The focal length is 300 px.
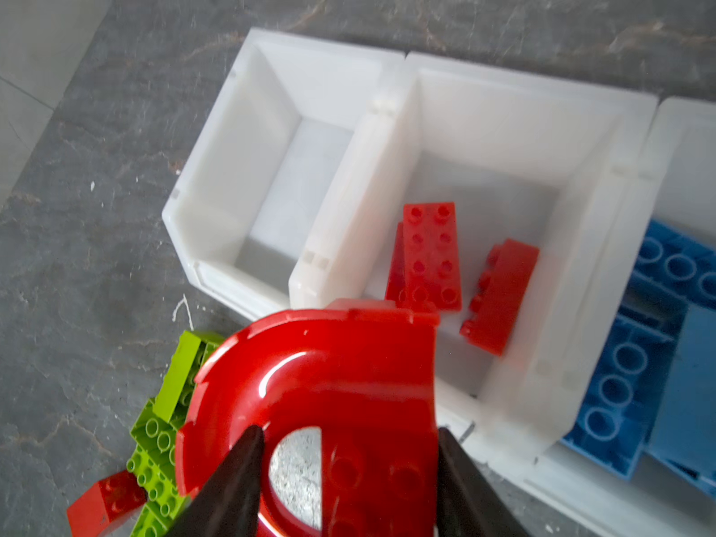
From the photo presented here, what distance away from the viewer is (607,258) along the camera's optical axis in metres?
0.131

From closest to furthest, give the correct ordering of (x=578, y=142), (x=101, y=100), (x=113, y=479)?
(x=578, y=142)
(x=113, y=479)
(x=101, y=100)

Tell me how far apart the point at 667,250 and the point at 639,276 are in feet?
0.073

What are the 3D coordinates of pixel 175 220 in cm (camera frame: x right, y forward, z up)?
(-12.6, 20.3, 3.1)

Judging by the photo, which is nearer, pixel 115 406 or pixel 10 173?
pixel 115 406

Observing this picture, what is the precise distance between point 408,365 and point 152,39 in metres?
0.493

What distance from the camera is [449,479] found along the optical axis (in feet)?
0.235

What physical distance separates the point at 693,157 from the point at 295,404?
0.200 metres

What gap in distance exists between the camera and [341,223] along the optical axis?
164 mm

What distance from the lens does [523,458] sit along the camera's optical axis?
147 millimetres

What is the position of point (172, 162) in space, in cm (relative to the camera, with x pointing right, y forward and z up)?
(-20.2, 32.0, 10.8)

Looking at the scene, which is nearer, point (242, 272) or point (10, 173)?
point (242, 272)

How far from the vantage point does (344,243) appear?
0.163 m

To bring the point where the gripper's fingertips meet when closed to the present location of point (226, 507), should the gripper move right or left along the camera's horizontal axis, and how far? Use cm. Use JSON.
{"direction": "left", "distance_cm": 2.3}

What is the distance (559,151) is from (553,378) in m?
0.121

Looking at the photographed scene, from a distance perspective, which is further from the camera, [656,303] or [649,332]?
[656,303]

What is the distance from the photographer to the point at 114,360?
291mm

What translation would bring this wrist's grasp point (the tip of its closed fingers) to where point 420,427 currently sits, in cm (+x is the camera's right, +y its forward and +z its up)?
(2.0, -1.6, 1.2)

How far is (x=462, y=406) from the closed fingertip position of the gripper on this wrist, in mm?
96

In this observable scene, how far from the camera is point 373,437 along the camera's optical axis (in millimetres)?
78

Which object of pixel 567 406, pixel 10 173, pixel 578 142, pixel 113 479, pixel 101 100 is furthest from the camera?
pixel 10 173

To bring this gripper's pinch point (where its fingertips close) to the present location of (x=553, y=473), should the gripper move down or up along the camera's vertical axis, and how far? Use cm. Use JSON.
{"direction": "down", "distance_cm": 4.2}

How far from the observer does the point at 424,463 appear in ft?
0.247

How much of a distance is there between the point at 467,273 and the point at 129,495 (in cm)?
31.9

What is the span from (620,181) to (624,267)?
0.118ft

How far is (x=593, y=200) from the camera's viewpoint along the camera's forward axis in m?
0.137

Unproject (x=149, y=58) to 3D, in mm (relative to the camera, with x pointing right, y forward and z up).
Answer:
(-259, 364, 244)
